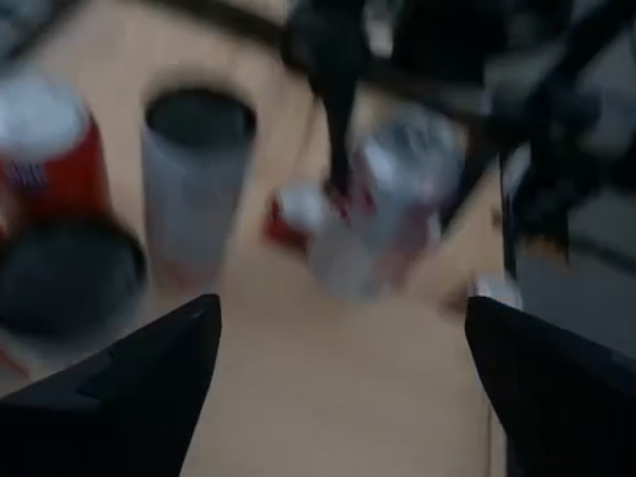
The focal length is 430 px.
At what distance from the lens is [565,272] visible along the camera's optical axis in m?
1.867

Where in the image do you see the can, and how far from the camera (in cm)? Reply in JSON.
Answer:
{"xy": [392, 199], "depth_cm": 23.5}

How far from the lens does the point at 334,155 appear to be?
10.12 inches

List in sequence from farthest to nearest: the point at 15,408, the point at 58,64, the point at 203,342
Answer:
1. the point at 58,64
2. the point at 203,342
3. the point at 15,408

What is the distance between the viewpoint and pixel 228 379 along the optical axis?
29.9cm

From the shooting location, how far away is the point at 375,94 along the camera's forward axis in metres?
0.734

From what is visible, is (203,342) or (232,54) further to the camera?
(232,54)

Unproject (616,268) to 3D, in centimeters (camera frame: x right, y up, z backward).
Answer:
(136.8, -13.7, -197.7)

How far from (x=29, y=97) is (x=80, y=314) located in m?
0.144

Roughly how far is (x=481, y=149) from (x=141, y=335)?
224 millimetres

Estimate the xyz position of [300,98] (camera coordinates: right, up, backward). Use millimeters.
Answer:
(-29, 223, -684)

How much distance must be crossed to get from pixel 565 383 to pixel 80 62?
688mm

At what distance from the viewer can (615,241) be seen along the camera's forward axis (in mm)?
2079

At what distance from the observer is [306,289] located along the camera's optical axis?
35.4cm

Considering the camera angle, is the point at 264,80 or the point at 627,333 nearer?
the point at 264,80

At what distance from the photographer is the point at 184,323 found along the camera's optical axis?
0.277ft

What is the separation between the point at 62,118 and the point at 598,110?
0.291 metres

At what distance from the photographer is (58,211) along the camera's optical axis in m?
0.235
